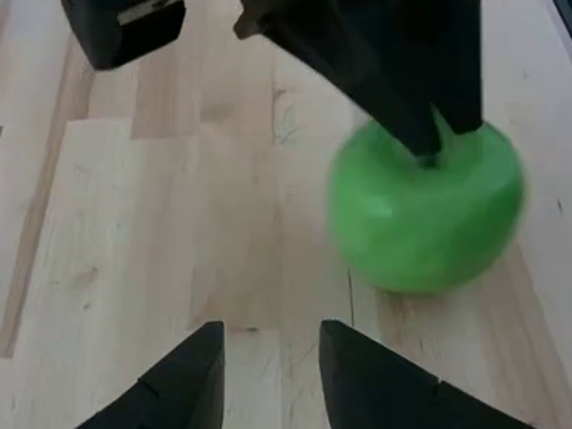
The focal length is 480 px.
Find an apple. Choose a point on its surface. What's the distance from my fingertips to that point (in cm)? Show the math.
Where the fingertips would meet: pixel (274, 337), depth ≈ 11.0 cm
Apple: pixel (421, 219), depth ≈ 17.2 cm
Forward = object depth − fingertip depth = 17.2 − 11.0 = 6.2 cm
Right of the fingertips ≈ 5.9 cm
Down from the fingertips ≈ -3.1 cm
Total distance = √(forward² + right² + down²) = √(6.2² + 5.9² + (-3.1)²) = 9.1 cm
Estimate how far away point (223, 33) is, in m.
0.330
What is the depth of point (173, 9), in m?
0.161
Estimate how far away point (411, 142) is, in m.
0.163
